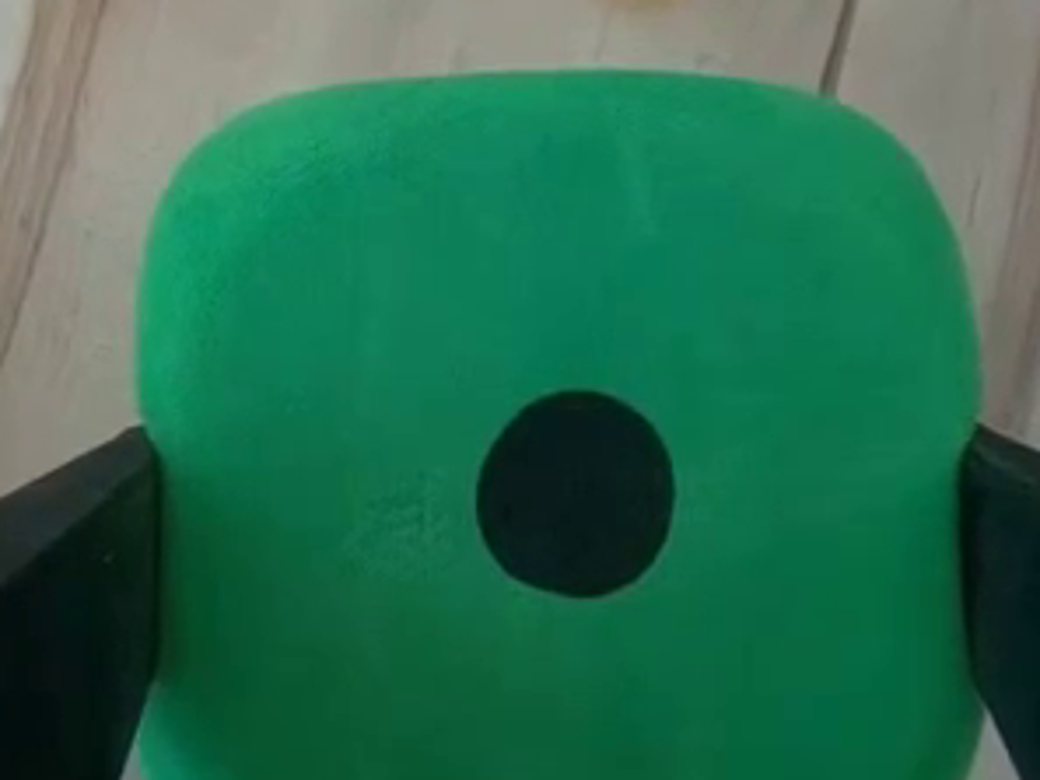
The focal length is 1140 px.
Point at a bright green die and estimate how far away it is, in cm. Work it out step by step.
Pixel: (555, 501)
Edges: (166, 480), (954, 480)
Span in pixels = 954 - 166 = 788 px
Physical span ≈ 6.8 cm
Distance from the camera = focal length * physical span / span in pixels = 1140 * 6.8 / 788 = 9.8 cm
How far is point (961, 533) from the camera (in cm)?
9.9
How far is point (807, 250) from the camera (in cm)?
9.8
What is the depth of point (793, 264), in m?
0.098
